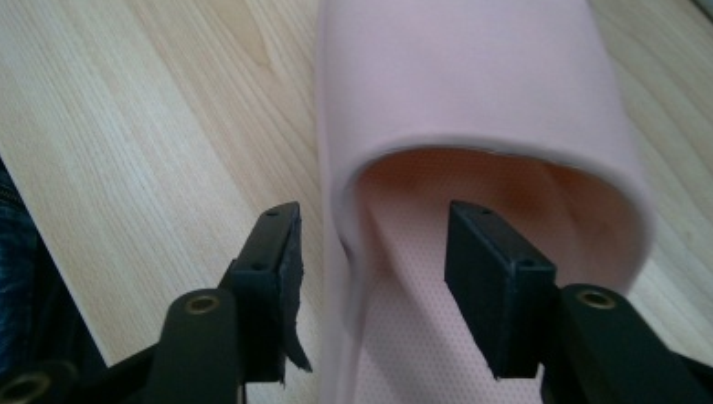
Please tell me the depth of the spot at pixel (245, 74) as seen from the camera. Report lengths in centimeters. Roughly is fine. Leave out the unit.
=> 17
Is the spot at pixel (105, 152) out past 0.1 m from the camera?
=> yes
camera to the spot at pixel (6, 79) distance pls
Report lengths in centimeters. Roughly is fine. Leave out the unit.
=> 18
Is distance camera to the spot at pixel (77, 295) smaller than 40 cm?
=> yes
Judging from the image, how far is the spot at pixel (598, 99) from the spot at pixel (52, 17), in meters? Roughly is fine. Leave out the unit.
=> 0.23
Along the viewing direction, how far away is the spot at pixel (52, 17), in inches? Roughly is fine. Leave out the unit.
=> 7
